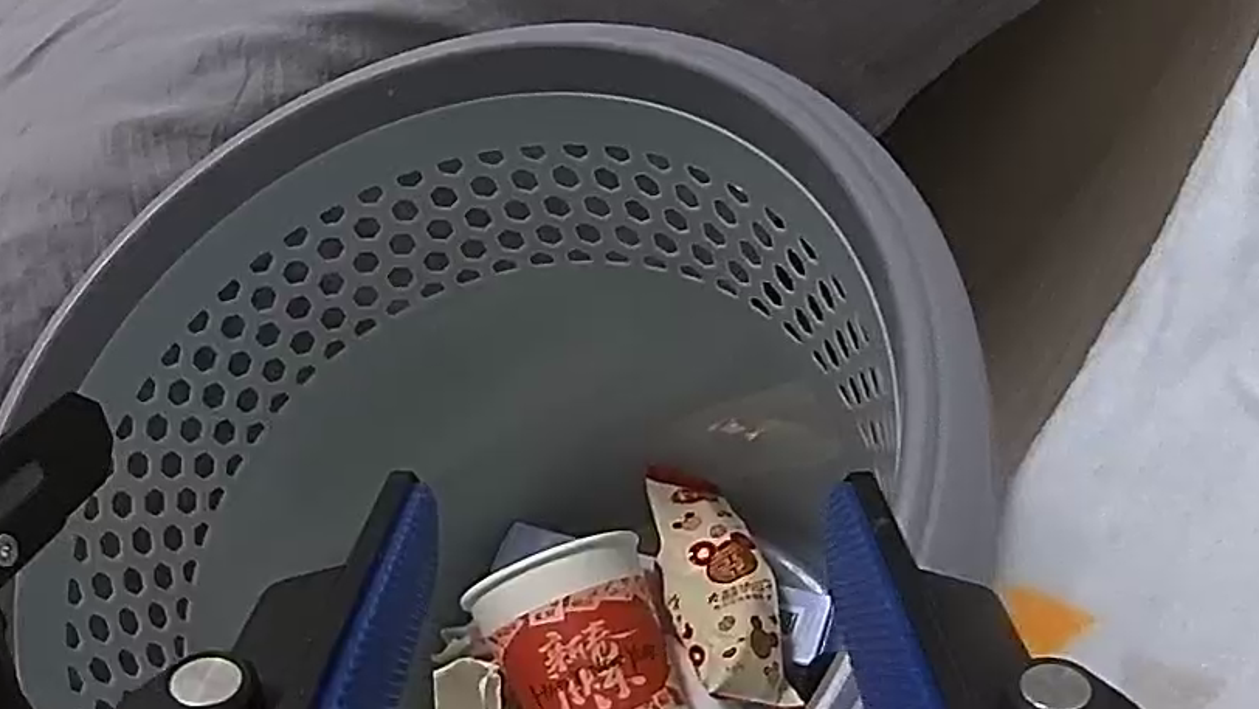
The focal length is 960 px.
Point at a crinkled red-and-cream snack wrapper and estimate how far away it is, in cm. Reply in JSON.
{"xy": [715, 579], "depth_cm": 35.1}
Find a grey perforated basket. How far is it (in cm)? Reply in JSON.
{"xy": [517, 270], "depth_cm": 33.1}
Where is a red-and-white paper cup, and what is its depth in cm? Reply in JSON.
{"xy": [568, 621], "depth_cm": 31.9}
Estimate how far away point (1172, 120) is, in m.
0.80
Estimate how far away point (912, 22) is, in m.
0.53
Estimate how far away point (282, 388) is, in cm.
32.3
